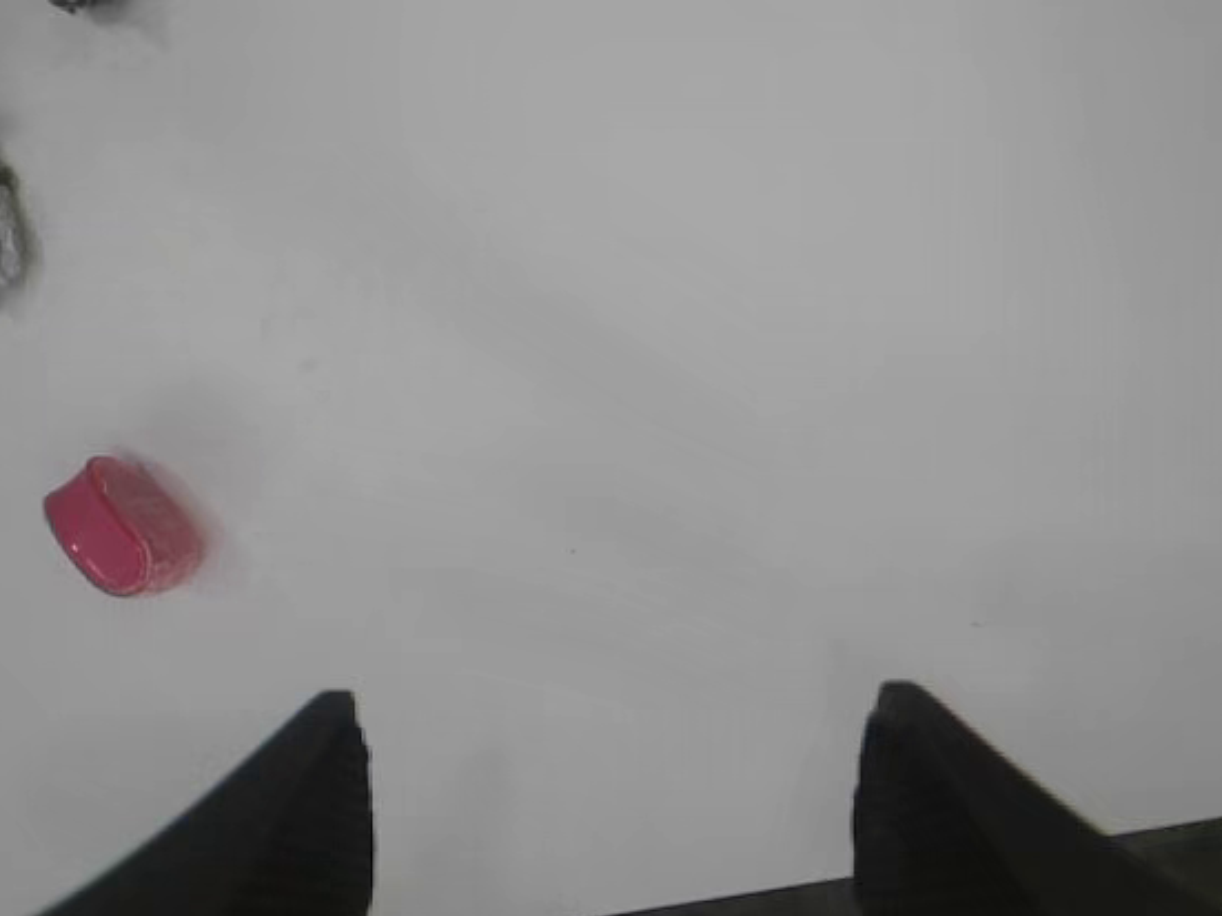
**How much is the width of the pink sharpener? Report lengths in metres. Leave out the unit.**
0.038

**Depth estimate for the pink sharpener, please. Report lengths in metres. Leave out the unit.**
0.286

